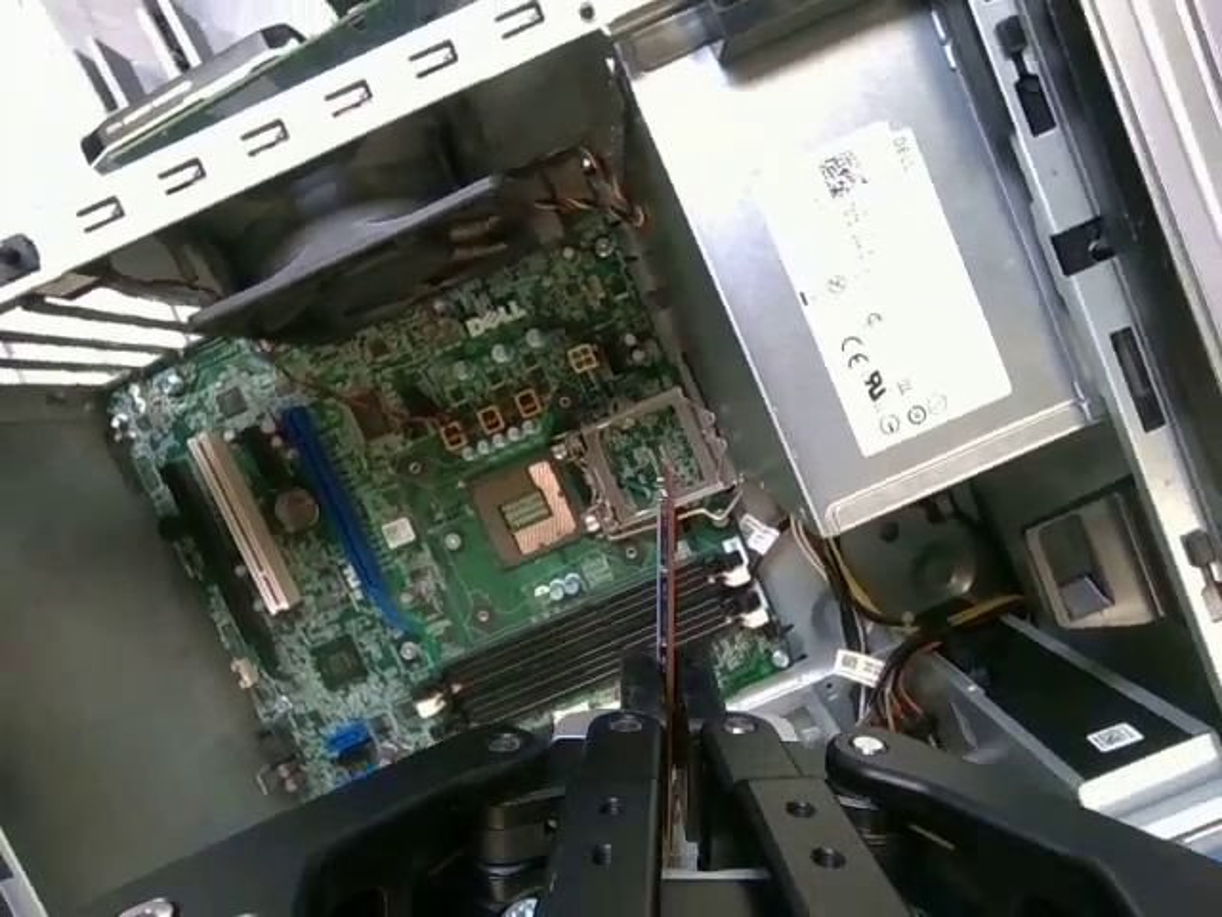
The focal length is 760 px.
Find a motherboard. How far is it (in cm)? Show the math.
Position in the image: (409, 511)
Endpoints: (209, 604), (716, 435)
Size in pixels = √((716 − 209)² + (604 − 435)²) = 534 px
Actual size ≈ 24.8 cm
Distance from the camera = focal length × actual size / size in pixels = 760 × 24.8 / 534 = 35.3 cm
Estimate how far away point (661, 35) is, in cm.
18.8
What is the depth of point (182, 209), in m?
0.178
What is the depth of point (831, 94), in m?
0.190
